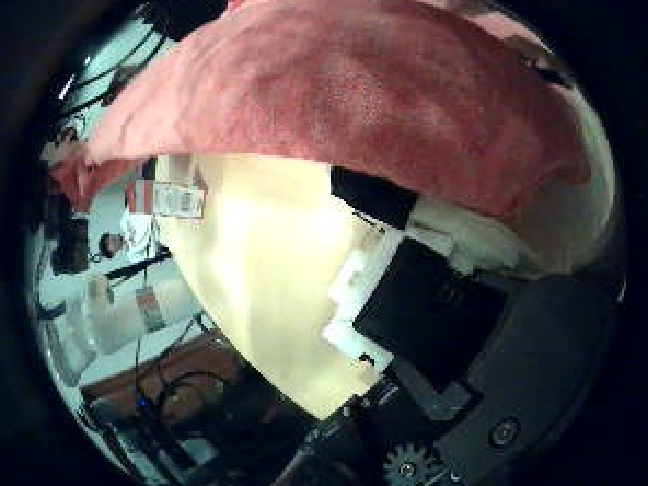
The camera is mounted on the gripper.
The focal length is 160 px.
how far apart the surface at (290,215) and the surface at (228,187)
Tell me briefly.
Answer:
~3.2 inches
how far apart the surface at (193,259) and the surface at (235,169)
Tell me briefly.
Answer:
~7.3 inches
how far apart the surface at (364,377) and the surface at (250,357)
Tell me briefly.
Answer:
~6.4 inches
For this image, determine the depth of the surface at (235,169). Tell me briefly.
Answer:
4.9 inches or so.
I want to know how far the surface at (290,215) is from the camera. Answer in a sentence.
Answer:
It's roughly 4.0 inches from the lens.
Work out how far the surface at (364,377) is from the camera's viewpoint. Tell me briefly.
Answer:
Roughly 3.7 inches.
Depth reading at the surface at (285,239)? Tell me briefly.
Answer:
Depth: 4.2 inches.
depth from camera for the surface at (193,259)
Answer in a sentence.
Answer:
The depth is 8.6 inches.
